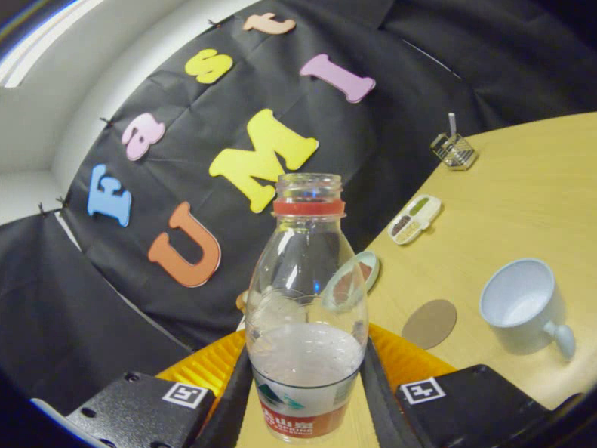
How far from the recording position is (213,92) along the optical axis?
34.17 inches

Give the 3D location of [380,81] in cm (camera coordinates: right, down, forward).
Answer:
(32.1, -65.2, 79.2)

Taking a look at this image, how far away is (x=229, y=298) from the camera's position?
885 mm

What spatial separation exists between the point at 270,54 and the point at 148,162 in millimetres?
753

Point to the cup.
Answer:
[523, 305]

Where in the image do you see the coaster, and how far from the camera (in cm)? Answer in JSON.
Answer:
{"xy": [429, 322], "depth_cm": 31.0}

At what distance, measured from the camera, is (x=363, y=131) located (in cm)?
80.7

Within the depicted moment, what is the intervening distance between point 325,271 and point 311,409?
0.085 metres

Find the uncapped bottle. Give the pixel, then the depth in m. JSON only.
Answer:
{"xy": [308, 305], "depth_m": 0.094}

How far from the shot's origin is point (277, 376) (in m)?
0.091

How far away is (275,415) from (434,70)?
125.4 centimetres

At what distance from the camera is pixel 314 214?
0.101 m

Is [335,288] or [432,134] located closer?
[335,288]

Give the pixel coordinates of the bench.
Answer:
(567, 183)

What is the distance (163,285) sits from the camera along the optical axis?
902 millimetres

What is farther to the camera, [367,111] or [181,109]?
[181,109]

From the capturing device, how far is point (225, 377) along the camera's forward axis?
81mm

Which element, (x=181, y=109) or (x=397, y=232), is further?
(x=181, y=109)

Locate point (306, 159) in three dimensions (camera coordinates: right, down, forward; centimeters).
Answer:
(2.8, -26.3, 84.5)

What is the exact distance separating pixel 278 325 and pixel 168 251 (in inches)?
38.05

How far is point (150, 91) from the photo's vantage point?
2.892ft
